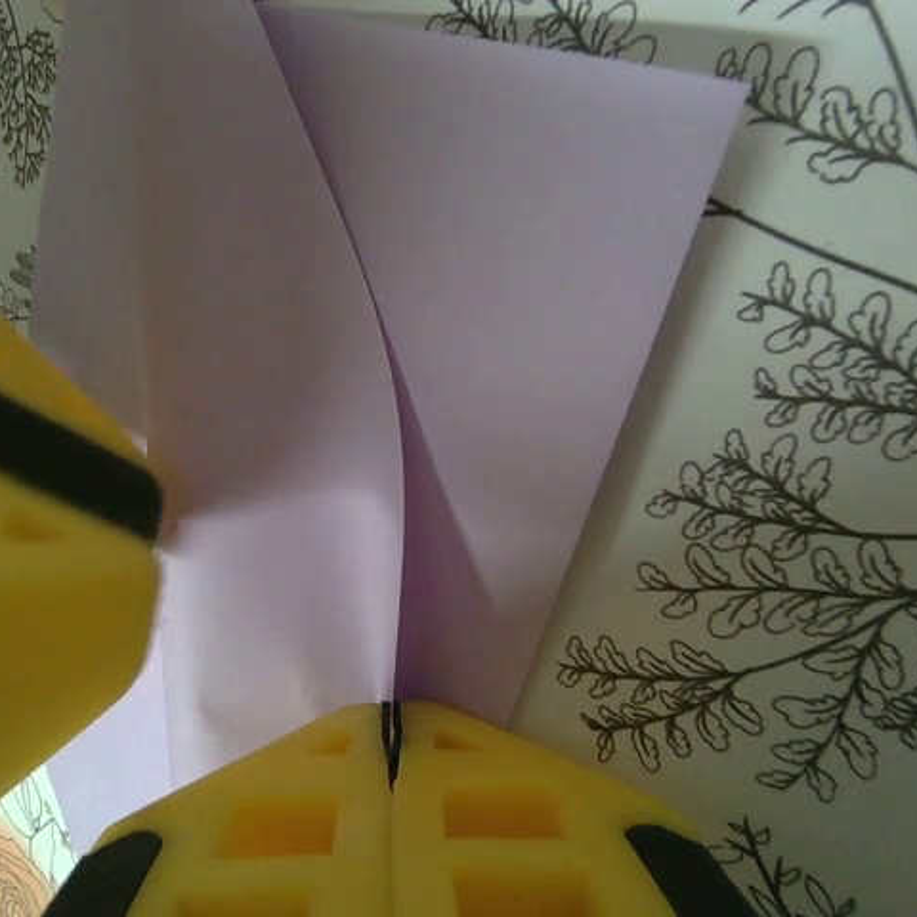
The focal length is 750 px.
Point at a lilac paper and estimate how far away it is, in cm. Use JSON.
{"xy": [522, 190], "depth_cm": 7.5}
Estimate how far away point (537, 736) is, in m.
0.085
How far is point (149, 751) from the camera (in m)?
0.124
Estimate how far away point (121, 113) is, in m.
0.105
